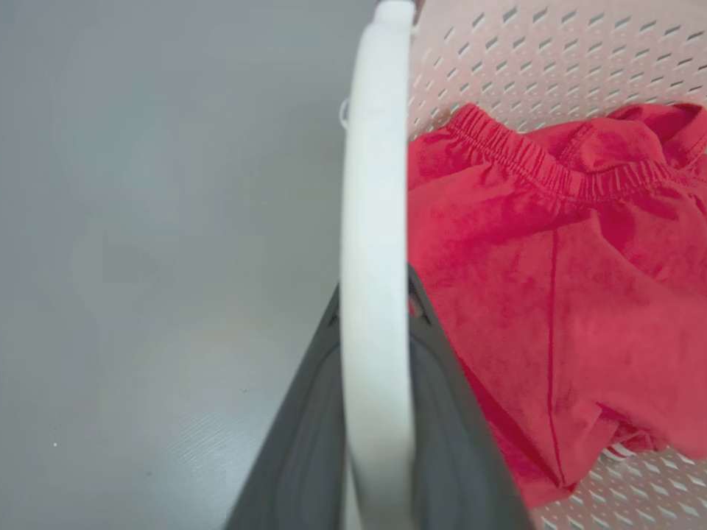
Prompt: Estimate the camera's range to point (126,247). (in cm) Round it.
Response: 21

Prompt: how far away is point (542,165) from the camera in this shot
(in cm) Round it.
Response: 15

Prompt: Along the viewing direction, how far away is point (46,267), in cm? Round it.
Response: 21

